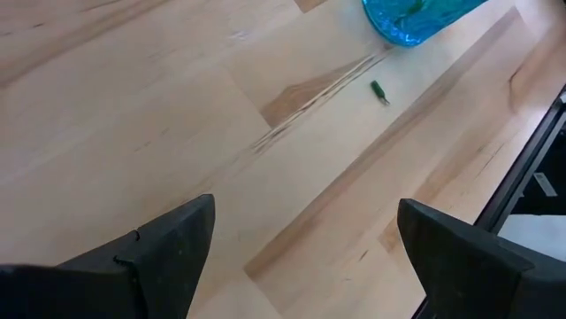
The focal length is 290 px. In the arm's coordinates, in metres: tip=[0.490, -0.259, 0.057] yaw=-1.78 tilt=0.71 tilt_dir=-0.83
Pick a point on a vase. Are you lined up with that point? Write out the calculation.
Vase: pixel (411, 19)
Going straight down, the gripper lands at: (270, 214)
Gap right in the image: about 0.084 m
Gap up in the image: about 0.122 m
Image right, in the arm's axes = (cos(yaw), sin(yaw)) = (cos(-1.78), sin(-1.78)) = (-0.208, -0.978)
Image up, in the arm's axes = (-sin(yaw), cos(yaw)) = (0.978, -0.208)
Move = gap right * image right + gap up * image up = 0.084 * (-0.208, -0.978) + 0.122 * (0.978, -0.208) = (0.102, -0.108) m
New position = tip + move = (0.490, -0.259) + (0.102, -0.108) = (0.592, -0.367) m
Length of the move = sqrt(0.102^2 + (-0.108)^2) = 0.149 m
Lined up (within 0.02 m)? 0.149 >= 0.02, so no
